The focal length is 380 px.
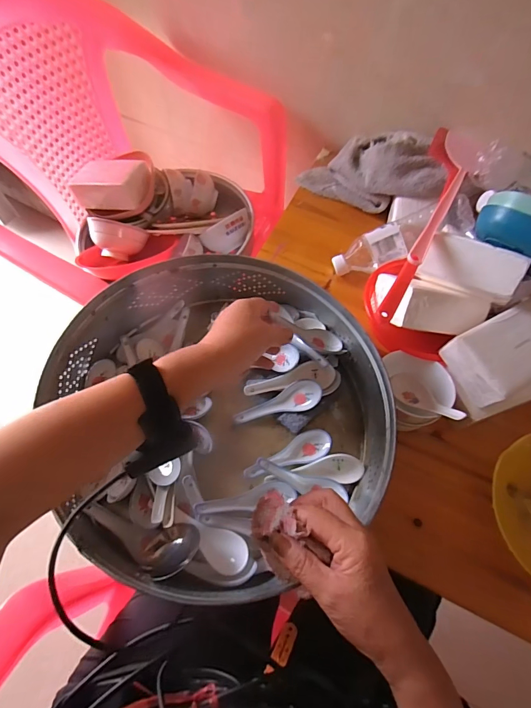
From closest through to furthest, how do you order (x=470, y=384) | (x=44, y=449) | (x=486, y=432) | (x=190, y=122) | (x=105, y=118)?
(x=44, y=449)
(x=470, y=384)
(x=486, y=432)
(x=105, y=118)
(x=190, y=122)

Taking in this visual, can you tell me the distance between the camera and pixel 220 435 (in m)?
0.52

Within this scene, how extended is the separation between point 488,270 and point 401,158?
0.25m

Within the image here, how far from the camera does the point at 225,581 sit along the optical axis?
1.341ft

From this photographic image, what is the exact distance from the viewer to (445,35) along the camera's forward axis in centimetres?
58.7

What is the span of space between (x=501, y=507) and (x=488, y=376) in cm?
15.7

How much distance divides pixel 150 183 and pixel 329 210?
0.36 m

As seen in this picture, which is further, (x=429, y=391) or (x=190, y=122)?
(x=190, y=122)

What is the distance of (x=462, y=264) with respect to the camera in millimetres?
495

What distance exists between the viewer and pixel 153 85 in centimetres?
91.6

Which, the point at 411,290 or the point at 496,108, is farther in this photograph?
the point at 496,108

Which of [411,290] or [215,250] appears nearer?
[411,290]

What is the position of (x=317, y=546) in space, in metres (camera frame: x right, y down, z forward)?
(0.043, 0.159, 0.317)

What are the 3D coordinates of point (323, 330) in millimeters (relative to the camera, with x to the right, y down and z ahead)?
(83, -34, 548)

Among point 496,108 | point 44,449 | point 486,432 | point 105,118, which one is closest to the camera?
point 44,449

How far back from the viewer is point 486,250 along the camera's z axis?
0.48 meters

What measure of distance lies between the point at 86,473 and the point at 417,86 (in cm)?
76.3

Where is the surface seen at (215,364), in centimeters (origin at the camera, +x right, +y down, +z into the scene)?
(-4.7, 1.0, 36.5)

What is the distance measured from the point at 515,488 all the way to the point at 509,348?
0.590ft

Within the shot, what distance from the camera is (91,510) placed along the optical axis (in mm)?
435

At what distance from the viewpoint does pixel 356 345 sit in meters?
0.50

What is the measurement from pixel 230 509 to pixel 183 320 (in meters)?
0.27

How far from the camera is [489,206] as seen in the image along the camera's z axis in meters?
0.49
